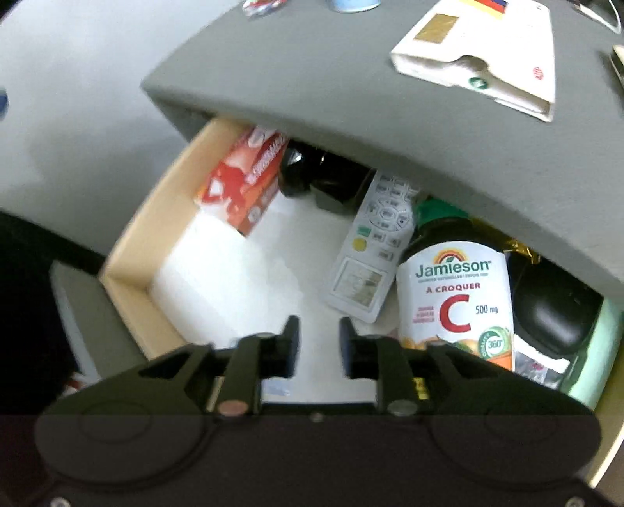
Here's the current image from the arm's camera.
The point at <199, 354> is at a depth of 79 mm.
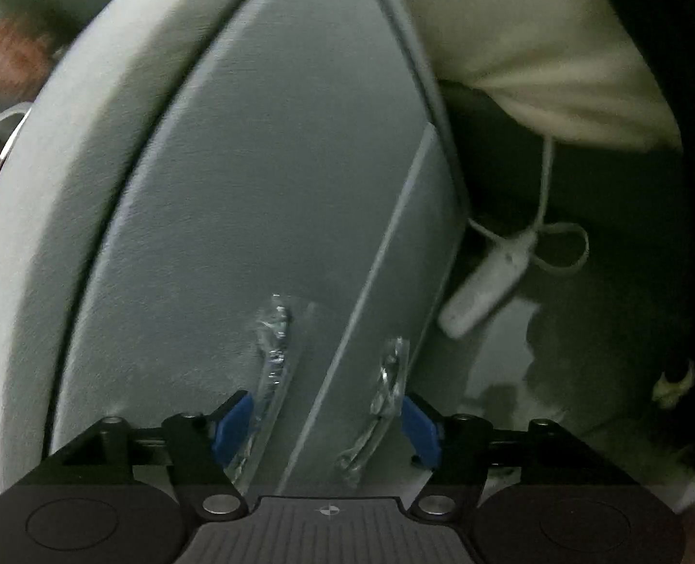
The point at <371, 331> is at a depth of 240 mm.
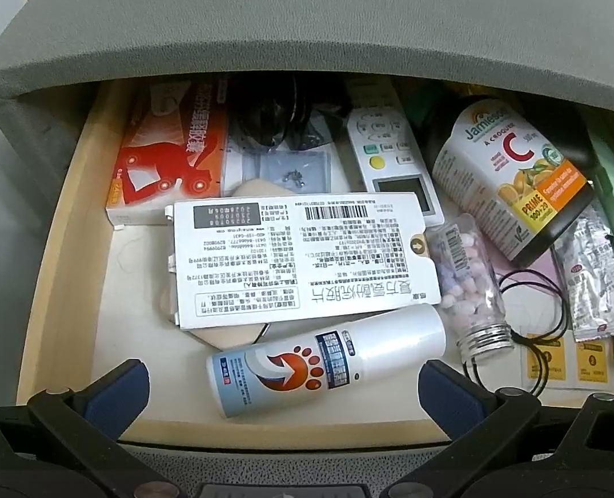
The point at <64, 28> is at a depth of 187 mm.
